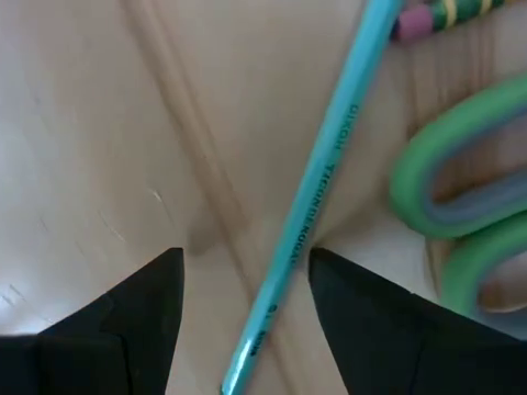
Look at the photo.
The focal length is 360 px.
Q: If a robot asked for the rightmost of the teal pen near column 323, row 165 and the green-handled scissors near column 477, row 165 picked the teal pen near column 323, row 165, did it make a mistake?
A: Yes.
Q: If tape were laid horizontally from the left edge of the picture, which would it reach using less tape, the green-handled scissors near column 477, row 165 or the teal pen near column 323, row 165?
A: The teal pen.
